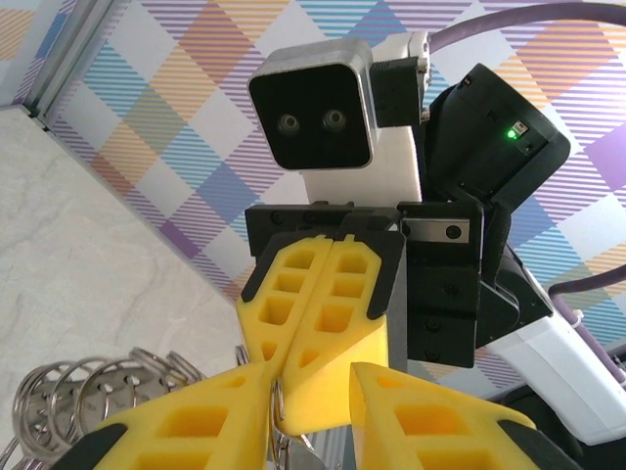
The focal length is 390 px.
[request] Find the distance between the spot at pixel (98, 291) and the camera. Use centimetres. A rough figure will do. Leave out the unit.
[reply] 54
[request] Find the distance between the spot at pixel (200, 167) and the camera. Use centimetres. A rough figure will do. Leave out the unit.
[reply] 69
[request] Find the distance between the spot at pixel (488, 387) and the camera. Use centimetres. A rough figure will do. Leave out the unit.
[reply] 79
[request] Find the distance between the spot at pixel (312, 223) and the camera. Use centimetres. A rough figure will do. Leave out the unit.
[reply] 16
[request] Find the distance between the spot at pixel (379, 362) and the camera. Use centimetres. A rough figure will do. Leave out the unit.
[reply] 11
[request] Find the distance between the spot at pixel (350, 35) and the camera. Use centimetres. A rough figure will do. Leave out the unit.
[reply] 55
